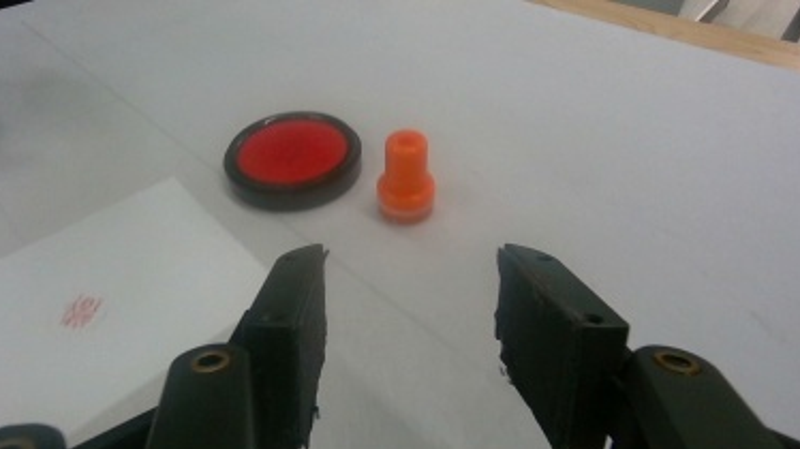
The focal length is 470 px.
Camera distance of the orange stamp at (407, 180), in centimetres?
20.0 cm
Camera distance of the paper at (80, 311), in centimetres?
18.8 cm
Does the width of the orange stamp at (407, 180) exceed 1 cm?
yep
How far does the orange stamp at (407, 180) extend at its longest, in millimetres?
41 mm
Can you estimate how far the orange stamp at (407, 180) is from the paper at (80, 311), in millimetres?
146 mm
